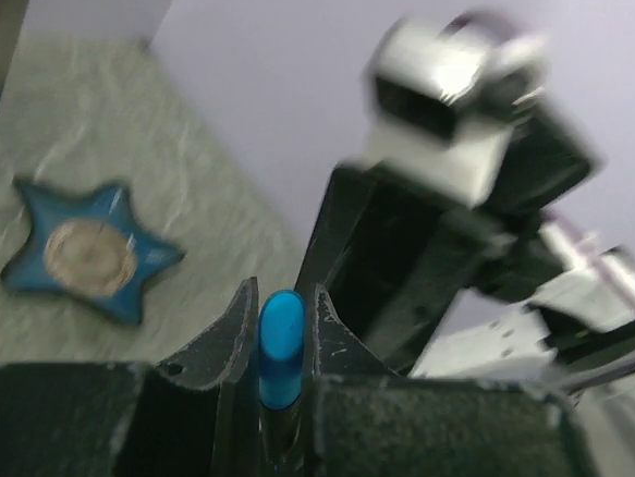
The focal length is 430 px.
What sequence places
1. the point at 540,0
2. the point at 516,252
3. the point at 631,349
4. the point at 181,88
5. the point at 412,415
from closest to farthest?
the point at 412,415
the point at 516,252
the point at 631,349
the point at 540,0
the point at 181,88

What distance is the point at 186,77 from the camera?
888mm

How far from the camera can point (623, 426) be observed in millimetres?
701

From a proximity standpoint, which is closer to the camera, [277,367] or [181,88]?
[277,367]

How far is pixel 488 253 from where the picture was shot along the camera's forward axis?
18.5cm

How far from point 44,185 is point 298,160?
0.46 metres

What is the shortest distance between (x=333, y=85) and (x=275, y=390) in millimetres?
714

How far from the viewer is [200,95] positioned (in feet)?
2.91

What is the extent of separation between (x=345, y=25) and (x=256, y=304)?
0.71 metres

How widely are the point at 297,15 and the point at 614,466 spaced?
105.3 cm

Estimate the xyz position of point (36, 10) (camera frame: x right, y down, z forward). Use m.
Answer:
(-0.447, -0.363, 0.663)

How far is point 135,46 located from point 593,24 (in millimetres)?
789

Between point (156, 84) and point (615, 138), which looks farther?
point (156, 84)

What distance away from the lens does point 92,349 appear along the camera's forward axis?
0.47m

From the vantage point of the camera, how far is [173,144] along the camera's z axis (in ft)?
2.48

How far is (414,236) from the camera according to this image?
18.6cm

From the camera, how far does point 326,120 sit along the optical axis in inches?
30.98

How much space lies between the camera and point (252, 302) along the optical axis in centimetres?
11.9

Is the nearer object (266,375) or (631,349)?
(266,375)

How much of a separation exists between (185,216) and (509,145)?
547 millimetres

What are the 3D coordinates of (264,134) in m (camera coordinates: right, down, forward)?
(-0.107, -0.208, 0.852)

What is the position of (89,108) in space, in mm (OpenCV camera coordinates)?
(-364, -208, 669)

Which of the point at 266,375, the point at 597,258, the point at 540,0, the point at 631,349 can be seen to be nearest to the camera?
the point at 266,375
